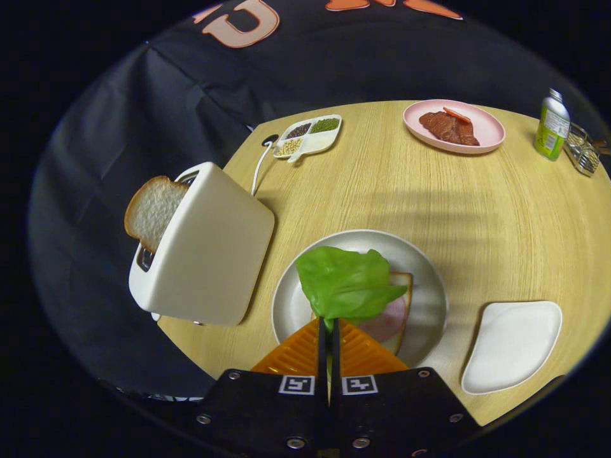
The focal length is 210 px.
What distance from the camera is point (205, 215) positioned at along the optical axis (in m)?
0.222

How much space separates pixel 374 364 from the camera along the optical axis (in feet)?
0.250

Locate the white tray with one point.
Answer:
(512, 346)

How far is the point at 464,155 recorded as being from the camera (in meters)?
0.252

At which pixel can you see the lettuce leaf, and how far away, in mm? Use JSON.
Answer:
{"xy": [347, 284], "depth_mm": 145}

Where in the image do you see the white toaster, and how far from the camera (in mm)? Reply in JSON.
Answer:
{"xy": [207, 248], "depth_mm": 225}

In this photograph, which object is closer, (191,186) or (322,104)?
(191,186)

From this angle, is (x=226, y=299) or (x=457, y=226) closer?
(x=457, y=226)

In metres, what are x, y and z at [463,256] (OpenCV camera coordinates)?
(0.186, 0.036, 0.194)

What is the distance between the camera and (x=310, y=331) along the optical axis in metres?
0.118

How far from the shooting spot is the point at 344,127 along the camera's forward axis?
0.431 metres

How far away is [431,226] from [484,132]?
0.900 feet

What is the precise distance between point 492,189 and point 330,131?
13.52 inches

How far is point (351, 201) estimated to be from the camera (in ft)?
1.017

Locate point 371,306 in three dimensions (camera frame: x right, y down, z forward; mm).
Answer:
(48, 66, 139)

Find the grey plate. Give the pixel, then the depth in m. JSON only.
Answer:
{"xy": [427, 266], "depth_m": 0.187}

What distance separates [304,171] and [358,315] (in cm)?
33.1

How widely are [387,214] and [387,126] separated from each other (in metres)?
0.256

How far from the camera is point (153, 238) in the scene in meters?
0.205

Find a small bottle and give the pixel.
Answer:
(552, 125)

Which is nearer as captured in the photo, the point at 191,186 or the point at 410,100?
the point at 191,186

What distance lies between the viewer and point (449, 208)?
23.1 cm

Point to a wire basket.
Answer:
(582, 149)
